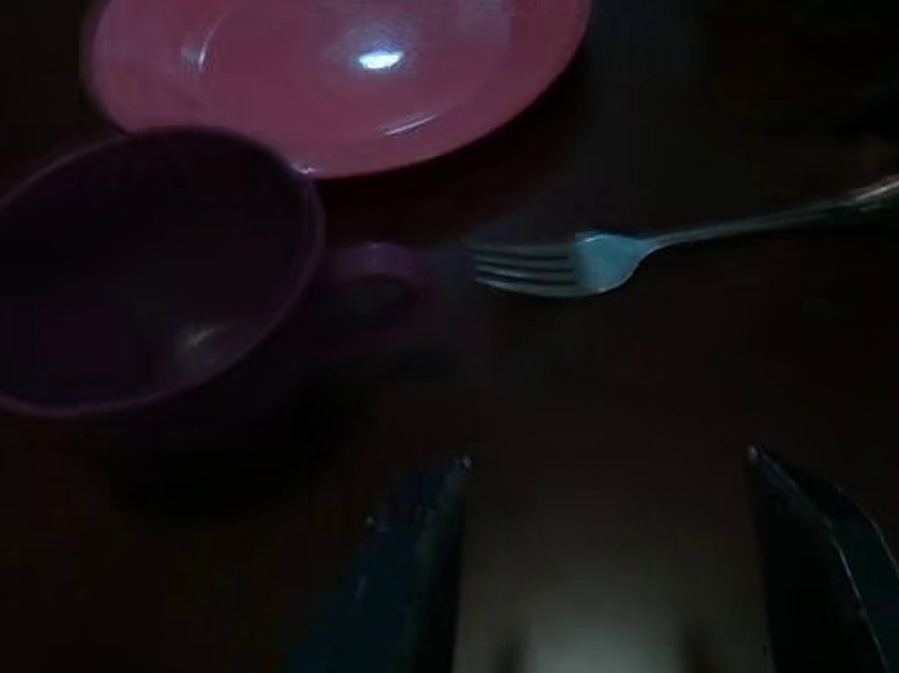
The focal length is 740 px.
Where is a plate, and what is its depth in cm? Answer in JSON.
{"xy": [360, 65], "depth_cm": 33.2}
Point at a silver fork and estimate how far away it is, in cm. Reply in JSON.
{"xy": [591, 264], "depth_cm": 26.2}
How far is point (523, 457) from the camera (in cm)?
22.8
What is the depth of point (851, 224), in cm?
26.5
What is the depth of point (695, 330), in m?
0.249
